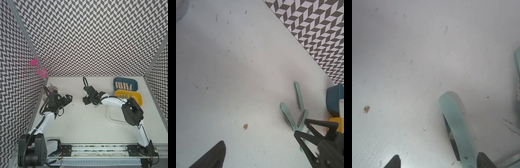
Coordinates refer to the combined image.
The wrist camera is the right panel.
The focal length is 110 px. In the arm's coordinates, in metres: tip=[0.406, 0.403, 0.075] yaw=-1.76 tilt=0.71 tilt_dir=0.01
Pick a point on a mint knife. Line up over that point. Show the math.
Mint knife: at (457, 131)
Spot straight below the gripper: (437, 147)
Error right in the picture ~ 0.026 m
Error up in the picture ~ 0.019 m
Picture right, in the arm's axes = (cos(yaw), sin(yaw)) = (cos(-1.76), sin(-1.76)) = (-0.188, -0.982)
Picture up, in the arm's axes = (-sin(yaw), cos(yaw)) = (0.982, -0.188)
Move = error right * picture right + error up * picture up = 0.026 * (-0.188, -0.982) + 0.019 * (0.982, -0.188) = (0.014, -0.029) m
New position = tip + move = (0.406, 0.403) + (0.014, -0.029) = (0.420, 0.374) m
Length of the move = sqrt(0.014**2 + (-0.029)**2) = 0.032 m
Lined up to begin with (within 0.02 m)? 0.032 >= 0.02, so no
